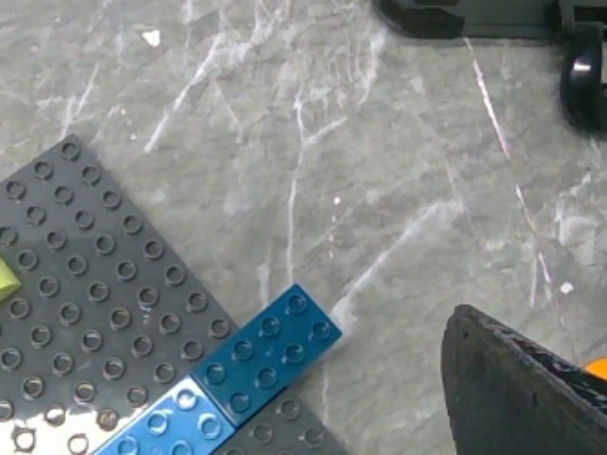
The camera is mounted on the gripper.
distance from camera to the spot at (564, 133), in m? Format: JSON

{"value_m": 0.451}

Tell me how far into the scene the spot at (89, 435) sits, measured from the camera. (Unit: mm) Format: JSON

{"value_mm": 333}

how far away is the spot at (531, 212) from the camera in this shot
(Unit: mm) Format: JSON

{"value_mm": 431}

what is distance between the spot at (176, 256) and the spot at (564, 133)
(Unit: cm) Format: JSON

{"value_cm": 23.2}

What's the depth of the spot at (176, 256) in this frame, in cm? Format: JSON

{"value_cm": 36.7}

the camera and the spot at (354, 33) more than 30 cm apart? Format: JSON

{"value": true}

